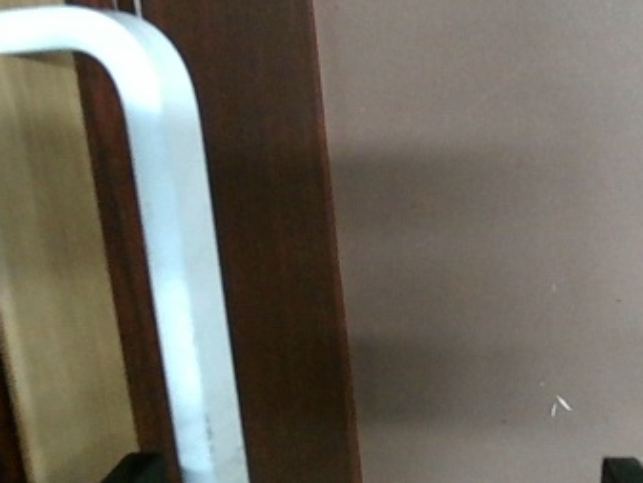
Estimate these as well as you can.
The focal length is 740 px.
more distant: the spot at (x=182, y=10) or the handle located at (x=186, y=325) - the spot at (x=182, y=10)
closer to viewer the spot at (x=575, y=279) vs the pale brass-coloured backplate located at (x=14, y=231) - the pale brass-coloured backplate located at (x=14, y=231)
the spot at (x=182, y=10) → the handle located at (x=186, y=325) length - 9.3 cm
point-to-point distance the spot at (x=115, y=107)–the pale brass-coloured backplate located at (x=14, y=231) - 3.6 cm
